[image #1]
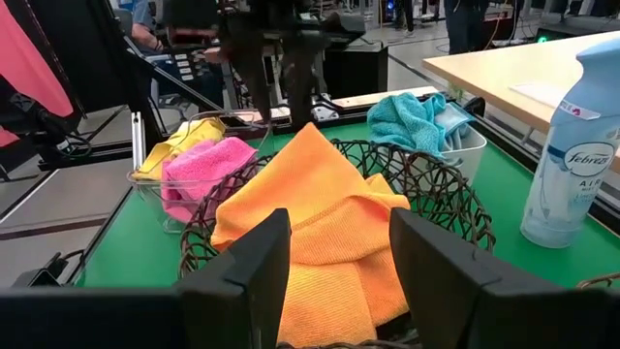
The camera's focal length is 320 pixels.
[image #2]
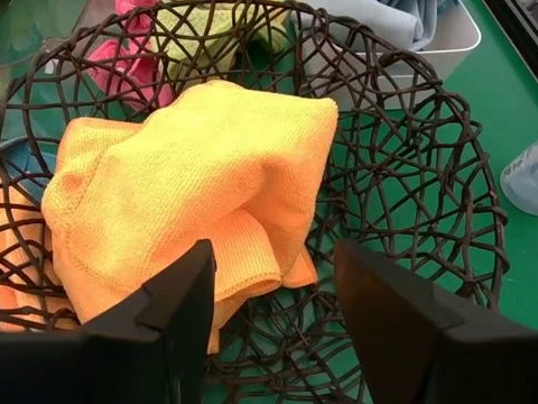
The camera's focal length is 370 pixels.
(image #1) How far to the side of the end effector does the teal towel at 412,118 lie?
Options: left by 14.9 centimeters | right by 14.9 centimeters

right by 14.9 centimeters

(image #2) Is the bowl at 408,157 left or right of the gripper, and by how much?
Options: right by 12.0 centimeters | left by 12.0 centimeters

right by 12.0 centimeters

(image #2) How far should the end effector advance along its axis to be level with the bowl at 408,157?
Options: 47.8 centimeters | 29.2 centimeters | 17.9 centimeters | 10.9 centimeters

17.9 centimeters

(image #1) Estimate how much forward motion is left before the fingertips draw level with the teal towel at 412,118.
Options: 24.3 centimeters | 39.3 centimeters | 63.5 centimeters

39.3 centimeters

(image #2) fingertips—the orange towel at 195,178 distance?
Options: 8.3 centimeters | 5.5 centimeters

8.3 centimeters

